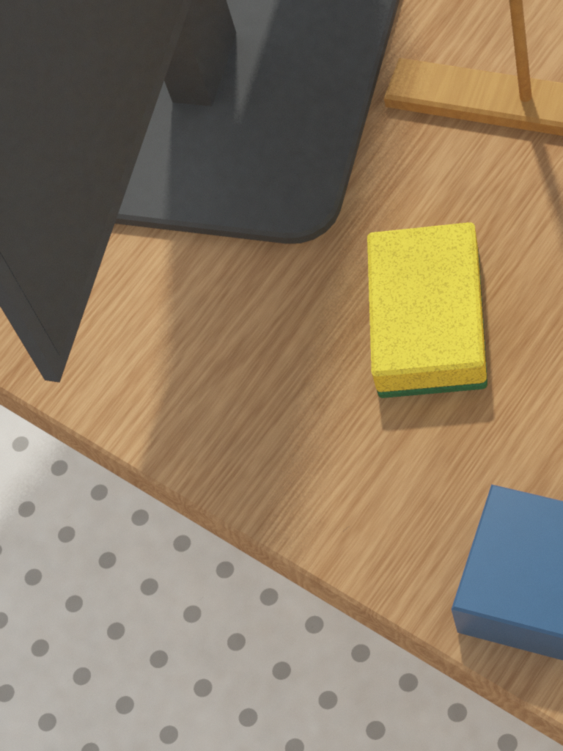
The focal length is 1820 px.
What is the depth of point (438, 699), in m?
1.58
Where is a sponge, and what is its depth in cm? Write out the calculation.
Location: (426, 311)
Endpoints: (419, 227), (430, 393)
Apparent size = sqrt((430 - 419)^2 + (393 - 227)^2) = 166 px
True size: about 9.2 cm
Depth = focal length * true size / apparent size = 1820 * 9.2 / 166 = 100.9 cm
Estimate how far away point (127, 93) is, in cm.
90.9
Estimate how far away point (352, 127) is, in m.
1.04
